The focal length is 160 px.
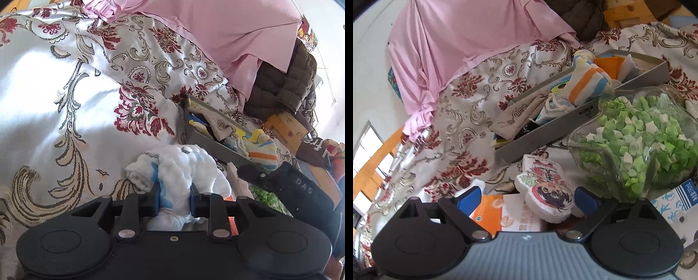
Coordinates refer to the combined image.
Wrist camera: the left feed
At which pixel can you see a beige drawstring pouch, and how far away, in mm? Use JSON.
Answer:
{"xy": [218, 125], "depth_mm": 336}

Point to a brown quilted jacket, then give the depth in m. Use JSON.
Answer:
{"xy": [280, 86], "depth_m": 0.719}

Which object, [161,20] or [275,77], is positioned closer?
[161,20]

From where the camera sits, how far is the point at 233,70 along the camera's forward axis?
2.553 ft

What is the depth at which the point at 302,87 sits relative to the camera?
1.996 ft

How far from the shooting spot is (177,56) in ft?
1.742

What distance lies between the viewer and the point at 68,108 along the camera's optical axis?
13.0cm

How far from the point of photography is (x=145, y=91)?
1.131ft

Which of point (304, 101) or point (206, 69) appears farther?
point (304, 101)

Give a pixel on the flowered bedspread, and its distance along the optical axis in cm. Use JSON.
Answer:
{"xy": [65, 108], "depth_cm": 12.5}

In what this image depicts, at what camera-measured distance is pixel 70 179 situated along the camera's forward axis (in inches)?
4.41

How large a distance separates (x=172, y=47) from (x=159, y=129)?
17.59 inches

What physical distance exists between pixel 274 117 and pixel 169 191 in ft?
2.879

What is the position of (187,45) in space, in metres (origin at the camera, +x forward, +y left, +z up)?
(0.597, -0.057, 0.446)

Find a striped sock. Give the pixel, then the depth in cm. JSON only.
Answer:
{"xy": [263, 151], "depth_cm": 34.2}

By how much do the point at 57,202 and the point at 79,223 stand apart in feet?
0.164

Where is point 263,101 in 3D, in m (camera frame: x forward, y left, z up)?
(0.758, -0.487, 0.260)

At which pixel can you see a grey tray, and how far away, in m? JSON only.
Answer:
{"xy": [215, 148], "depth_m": 0.325}

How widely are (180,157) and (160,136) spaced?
12.4cm

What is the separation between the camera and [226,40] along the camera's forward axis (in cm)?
85.5

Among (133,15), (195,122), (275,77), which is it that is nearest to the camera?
(195,122)

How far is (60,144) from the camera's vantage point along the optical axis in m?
0.123
